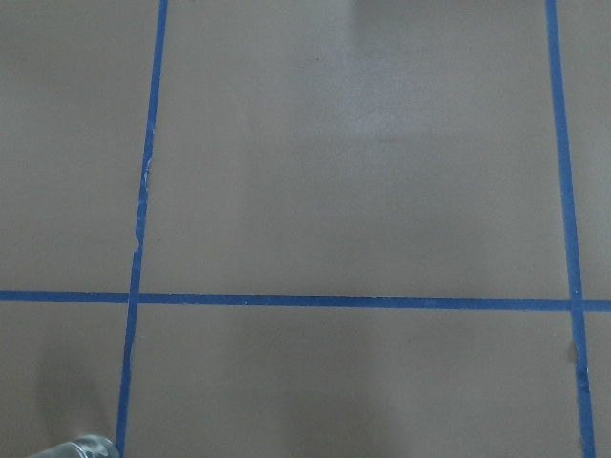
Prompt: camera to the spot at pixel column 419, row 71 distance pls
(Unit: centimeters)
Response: Approx. 43.3cm.

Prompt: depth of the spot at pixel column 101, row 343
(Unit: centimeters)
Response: Approx. 42.9cm.

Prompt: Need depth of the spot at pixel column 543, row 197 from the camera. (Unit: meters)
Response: Approx. 0.396m.

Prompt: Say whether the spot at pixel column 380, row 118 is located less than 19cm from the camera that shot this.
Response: No.

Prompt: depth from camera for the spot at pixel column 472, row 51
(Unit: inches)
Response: Approx. 16.9in.

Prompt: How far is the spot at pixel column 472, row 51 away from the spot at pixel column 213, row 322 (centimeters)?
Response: Approx. 36.1cm.

